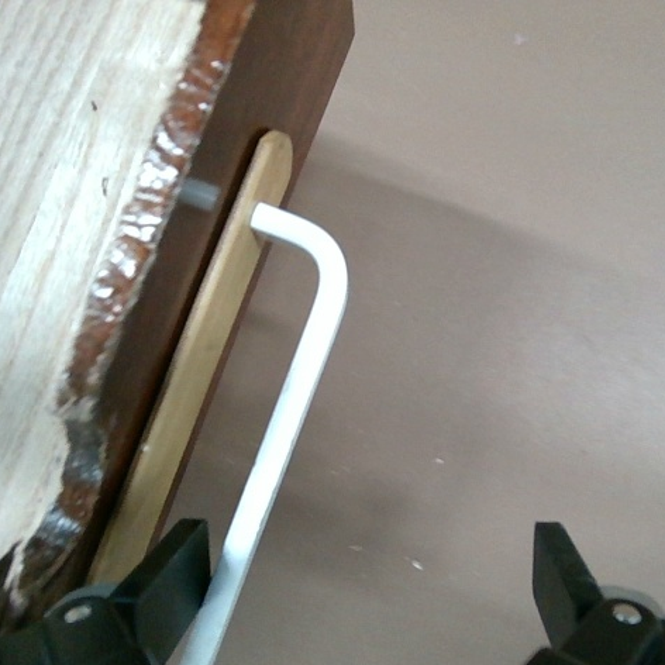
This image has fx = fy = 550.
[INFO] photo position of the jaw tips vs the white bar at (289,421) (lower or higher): lower
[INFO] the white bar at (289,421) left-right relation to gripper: left
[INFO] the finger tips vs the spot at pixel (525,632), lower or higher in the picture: higher
